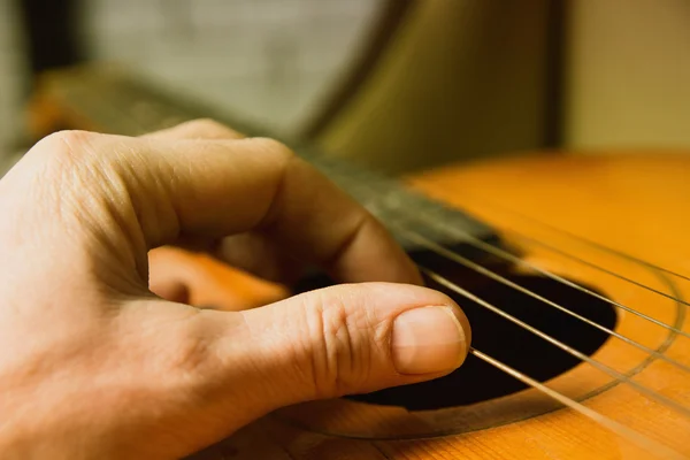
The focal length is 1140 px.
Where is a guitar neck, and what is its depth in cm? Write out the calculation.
Position in the image: (169, 110)
Endpoints: (45, 79), (497, 238)
Size in the image = sqrt((497 - 45)^2 + (238 - 79)^2) = 479 px
Real size: about 25.0 cm
Depth = focal length * real size / size in the image = 1140 * 25.0 / 479 = 59.5 cm
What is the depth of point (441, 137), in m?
0.647
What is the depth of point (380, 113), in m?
0.650
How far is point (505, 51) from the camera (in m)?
0.626
